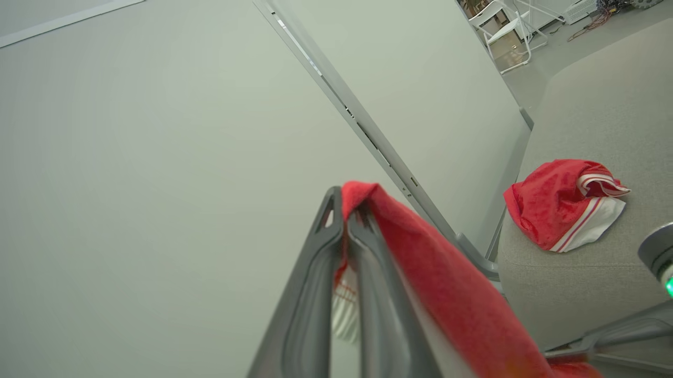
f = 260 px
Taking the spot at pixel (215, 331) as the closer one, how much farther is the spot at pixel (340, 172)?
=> Approx. 22.8 cm.
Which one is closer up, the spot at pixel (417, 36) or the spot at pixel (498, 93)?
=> The spot at pixel (417, 36).
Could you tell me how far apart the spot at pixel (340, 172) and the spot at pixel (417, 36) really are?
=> Approx. 69.3 cm.
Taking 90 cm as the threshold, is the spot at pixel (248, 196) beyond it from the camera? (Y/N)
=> N.
